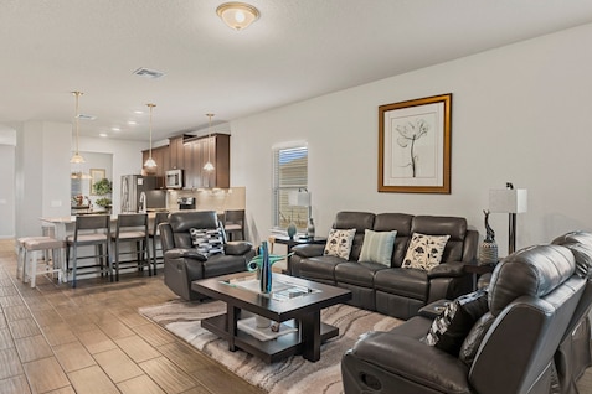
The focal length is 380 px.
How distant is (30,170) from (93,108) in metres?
2.40

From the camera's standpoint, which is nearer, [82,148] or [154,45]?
[154,45]

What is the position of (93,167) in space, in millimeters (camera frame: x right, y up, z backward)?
(-6014, 876, -11548)

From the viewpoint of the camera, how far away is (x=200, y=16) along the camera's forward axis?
10.8 feet

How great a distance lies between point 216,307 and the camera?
174 inches

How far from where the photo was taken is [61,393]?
2652mm

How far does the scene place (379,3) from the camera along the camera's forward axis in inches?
119

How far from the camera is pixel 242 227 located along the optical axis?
25.0ft

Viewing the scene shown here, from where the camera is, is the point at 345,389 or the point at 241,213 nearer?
the point at 345,389

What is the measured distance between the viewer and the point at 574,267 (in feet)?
6.13

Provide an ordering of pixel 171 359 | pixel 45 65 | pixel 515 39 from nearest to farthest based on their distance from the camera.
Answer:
pixel 171 359 < pixel 515 39 < pixel 45 65

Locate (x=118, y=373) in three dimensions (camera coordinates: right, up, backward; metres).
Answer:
(-1.33, -1.32, -2.92)

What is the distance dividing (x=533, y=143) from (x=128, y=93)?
212 inches

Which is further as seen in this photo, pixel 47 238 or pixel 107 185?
pixel 107 185

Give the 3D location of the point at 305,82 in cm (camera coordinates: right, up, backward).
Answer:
(14, 159, -525)

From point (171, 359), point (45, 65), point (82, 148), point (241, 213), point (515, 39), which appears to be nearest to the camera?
point (171, 359)

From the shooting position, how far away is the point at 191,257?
461 centimetres

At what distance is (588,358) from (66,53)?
556 cm

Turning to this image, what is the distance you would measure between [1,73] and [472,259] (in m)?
6.00

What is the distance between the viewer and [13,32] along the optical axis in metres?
3.62

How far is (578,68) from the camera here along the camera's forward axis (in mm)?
3429

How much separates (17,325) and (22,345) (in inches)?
25.4

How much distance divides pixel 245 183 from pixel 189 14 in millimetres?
4591
